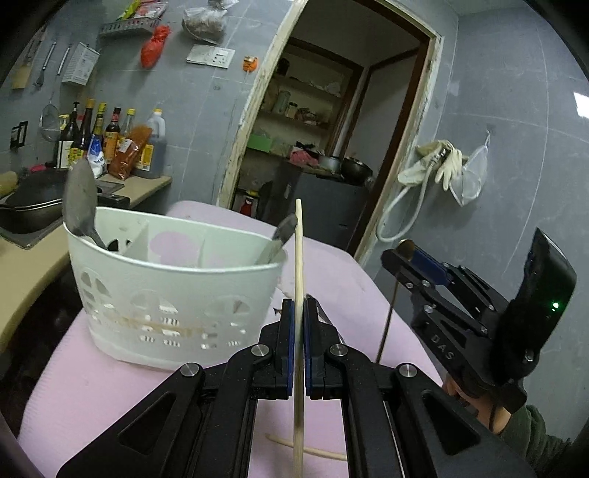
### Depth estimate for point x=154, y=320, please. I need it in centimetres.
Roughly 13 centimetres.

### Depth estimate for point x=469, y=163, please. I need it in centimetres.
Roughly 60 centimetres.

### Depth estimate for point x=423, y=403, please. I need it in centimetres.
Roughly 5 centimetres.

